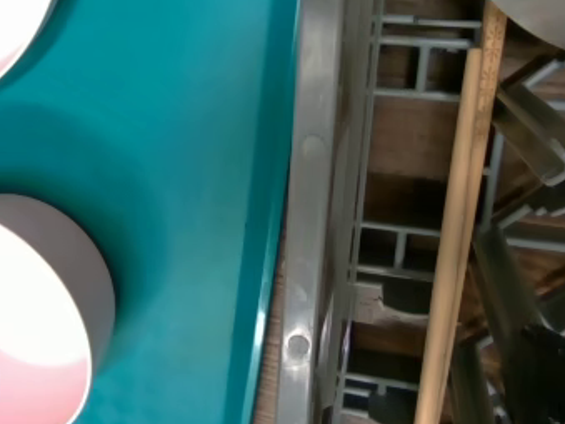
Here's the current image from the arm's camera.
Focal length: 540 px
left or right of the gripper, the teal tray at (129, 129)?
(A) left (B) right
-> (A)
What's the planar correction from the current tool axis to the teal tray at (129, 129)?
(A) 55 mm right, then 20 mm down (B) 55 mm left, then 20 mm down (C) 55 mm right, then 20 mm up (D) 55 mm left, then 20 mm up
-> (B)
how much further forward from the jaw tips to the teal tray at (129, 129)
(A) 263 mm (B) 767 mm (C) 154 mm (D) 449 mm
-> (C)
